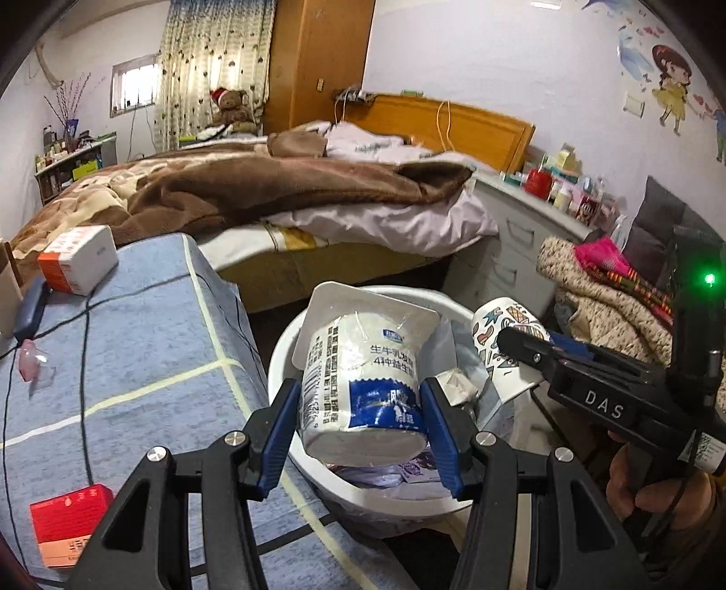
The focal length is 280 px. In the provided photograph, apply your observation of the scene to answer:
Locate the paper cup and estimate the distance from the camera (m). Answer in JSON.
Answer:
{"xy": [494, 336], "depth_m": 0.183}

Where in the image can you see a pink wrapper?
[29, 363]

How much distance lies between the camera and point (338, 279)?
73.7 cm

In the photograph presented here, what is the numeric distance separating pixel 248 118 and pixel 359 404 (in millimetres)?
2675

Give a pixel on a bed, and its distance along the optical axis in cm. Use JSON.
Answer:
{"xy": [272, 191], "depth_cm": 58.8}

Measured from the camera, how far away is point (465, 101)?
40.95 inches

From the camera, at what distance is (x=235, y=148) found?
4.046ft

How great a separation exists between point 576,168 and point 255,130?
2367 mm

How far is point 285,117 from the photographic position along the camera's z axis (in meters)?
1.634

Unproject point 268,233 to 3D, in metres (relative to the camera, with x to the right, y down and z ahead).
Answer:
(-0.212, -0.189, 0.614)

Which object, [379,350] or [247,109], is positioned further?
[247,109]

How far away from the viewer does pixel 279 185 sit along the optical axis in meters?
0.584

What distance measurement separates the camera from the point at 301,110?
1553mm

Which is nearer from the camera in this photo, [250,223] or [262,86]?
[250,223]

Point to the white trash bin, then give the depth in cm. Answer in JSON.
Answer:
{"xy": [281, 359], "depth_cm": 22.6}

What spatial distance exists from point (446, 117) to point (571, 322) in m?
1.176

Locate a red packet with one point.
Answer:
[68,522]

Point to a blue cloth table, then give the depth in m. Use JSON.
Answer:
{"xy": [136, 354], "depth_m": 0.203}

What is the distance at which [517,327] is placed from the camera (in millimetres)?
170

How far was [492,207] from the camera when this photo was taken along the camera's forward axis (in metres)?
0.720

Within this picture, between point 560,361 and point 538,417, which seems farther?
point 538,417

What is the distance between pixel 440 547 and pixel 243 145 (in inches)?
67.92

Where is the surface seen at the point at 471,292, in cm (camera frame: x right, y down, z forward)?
(38.4, -7.2, 89.9)
